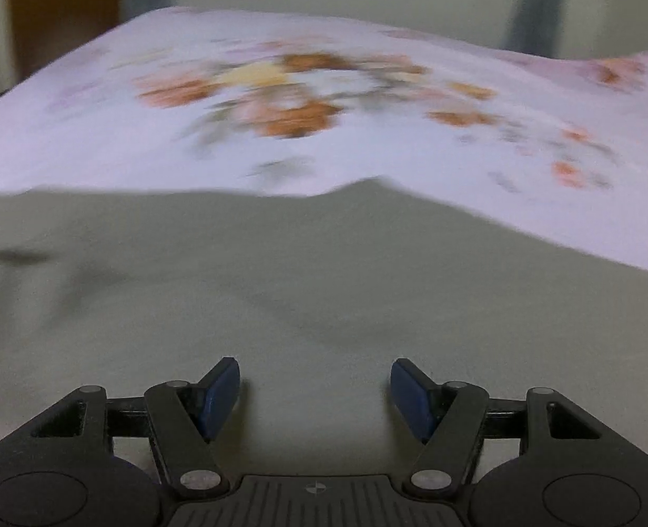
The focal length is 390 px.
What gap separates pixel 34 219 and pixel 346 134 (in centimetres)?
31.2

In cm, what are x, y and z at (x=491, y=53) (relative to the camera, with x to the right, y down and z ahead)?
(48.7, -60.8, 95.0)

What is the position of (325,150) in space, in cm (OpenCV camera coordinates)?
(0.2, -11.0, 37.3)

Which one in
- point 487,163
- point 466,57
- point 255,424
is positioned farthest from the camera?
point 466,57

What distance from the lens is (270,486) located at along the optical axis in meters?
0.06

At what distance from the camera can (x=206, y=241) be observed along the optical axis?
0.765 ft

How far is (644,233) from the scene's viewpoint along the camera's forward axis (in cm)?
36.8

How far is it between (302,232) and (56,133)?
0.33 metres

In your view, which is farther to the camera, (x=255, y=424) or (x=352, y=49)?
(x=352, y=49)

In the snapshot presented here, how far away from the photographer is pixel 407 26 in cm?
161.3

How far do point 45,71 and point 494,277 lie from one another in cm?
75.5

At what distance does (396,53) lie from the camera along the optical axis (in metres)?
0.73

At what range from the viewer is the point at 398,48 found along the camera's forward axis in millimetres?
785

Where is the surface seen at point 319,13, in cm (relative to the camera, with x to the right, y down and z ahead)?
(-1.8, -117.2, 157.6)

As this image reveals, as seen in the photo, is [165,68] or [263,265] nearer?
[263,265]

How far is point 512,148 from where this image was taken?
0.45m

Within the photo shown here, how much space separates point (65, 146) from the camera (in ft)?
1.11

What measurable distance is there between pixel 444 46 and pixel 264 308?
3.186ft

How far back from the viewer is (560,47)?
5.122ft

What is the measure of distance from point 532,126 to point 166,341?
0.59 m

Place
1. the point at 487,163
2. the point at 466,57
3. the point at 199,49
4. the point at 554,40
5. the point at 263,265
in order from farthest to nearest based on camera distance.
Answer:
the point at 554,40 > the point at 466,57 > the point at 199,49 > the point at 487,163 > the point at 263,265

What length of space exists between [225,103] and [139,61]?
0.869ft

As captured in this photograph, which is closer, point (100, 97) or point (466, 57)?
point (100, 97)
